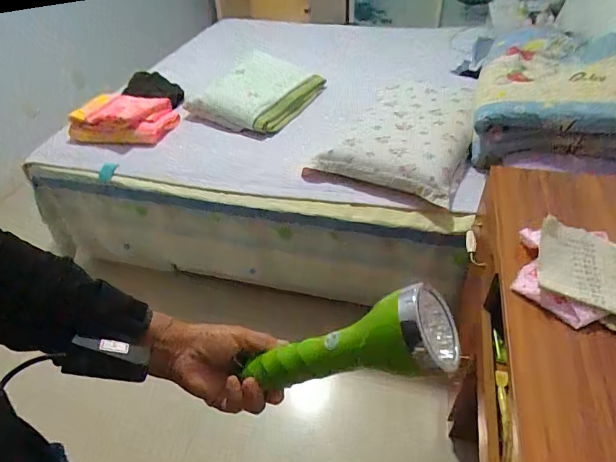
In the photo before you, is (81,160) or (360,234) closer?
(360,234)

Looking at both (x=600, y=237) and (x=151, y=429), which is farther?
(x=151, y=429)

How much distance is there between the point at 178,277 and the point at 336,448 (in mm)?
890

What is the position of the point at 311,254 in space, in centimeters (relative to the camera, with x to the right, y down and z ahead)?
(1.1, 7.5, 127.1)

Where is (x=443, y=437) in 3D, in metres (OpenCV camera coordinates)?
(0.379, 0.580, 1.135)

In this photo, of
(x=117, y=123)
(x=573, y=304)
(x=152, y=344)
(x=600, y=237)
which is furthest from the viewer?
(x=117, y=123)

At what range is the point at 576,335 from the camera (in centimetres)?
58.6

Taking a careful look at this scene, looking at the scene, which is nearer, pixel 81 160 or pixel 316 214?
pixel 316 214

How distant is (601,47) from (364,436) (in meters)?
1.355

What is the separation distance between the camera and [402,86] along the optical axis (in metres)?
1.429

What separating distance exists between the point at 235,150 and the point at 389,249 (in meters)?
0.666

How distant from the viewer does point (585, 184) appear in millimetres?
843

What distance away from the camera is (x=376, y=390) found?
4.283ft

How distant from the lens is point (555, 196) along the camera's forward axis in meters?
0.851

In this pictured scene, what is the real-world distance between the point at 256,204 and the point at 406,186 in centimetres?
44.3

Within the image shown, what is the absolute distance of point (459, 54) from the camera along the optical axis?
7.616 feet

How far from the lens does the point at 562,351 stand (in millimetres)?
577

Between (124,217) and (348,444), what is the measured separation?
1.043 meters

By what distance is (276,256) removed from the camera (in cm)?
129.6

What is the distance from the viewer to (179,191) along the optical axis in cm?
129.1

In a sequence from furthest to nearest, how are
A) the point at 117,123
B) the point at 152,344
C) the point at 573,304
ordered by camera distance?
the point at 117,123
the point at 573,304
the point at 152,344

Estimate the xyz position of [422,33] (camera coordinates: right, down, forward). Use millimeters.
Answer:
(587, -1014, 2070)

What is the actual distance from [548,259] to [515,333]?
13.2 cm
